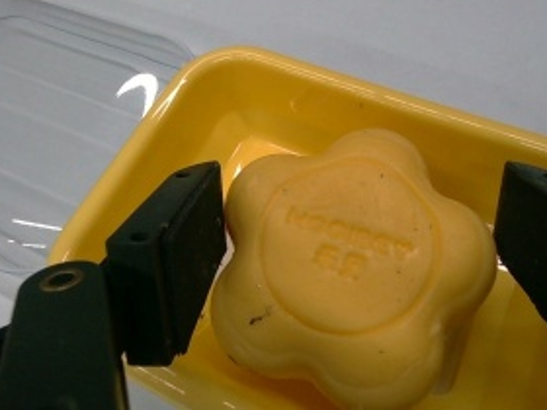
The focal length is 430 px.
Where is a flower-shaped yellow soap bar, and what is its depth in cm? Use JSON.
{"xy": [354, 278], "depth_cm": 8.5}
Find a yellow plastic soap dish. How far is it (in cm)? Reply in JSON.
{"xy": [251, 104], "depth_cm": 13.9}
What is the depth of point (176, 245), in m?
0.070
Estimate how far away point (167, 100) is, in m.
0.123
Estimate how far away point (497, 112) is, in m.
0.155
